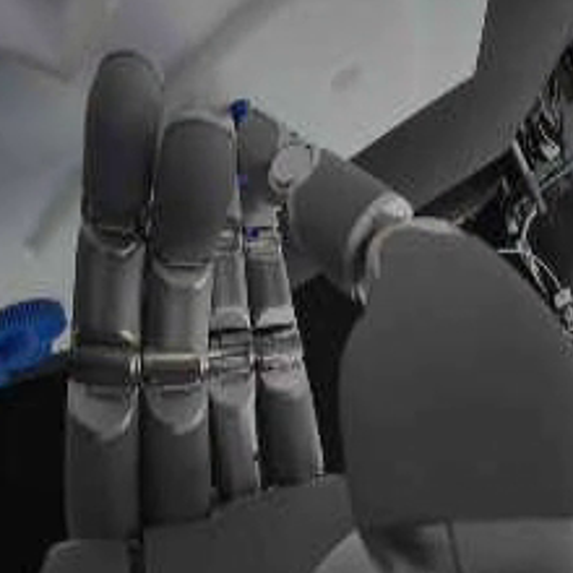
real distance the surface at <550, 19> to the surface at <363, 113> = 0.17m
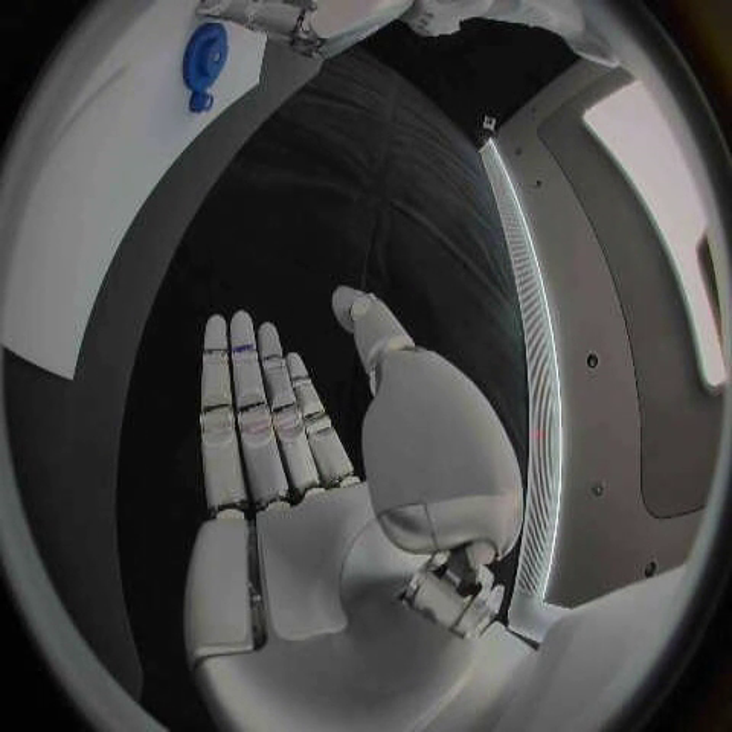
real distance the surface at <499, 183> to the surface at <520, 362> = 1.67m
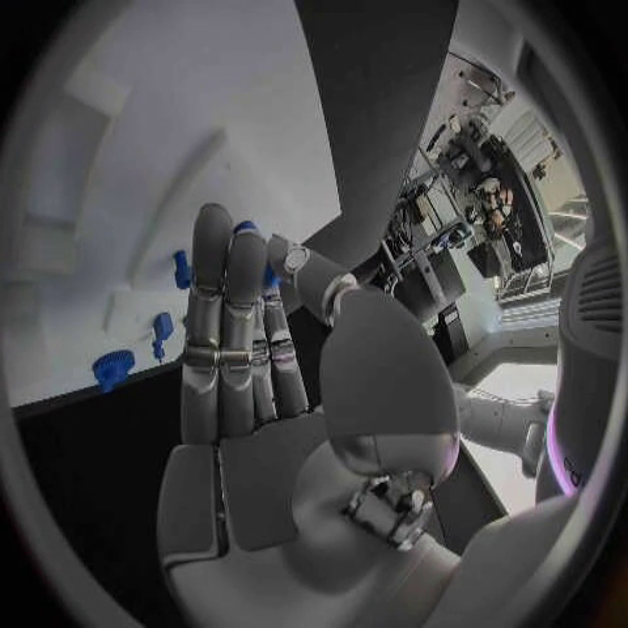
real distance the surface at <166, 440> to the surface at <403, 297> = 1.46m
